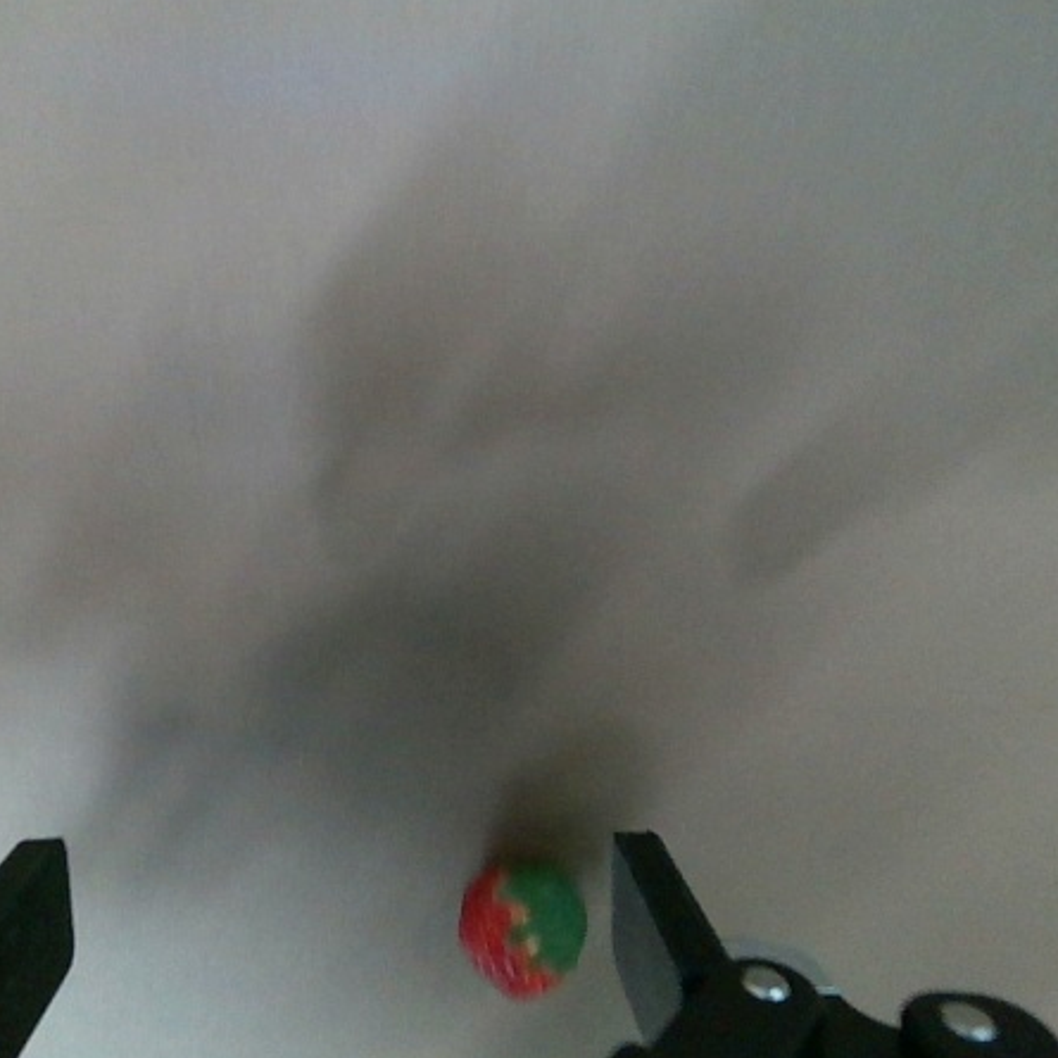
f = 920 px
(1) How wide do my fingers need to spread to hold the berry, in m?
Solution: 0.030 meters
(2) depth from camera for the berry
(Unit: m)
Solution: 0.212 meters
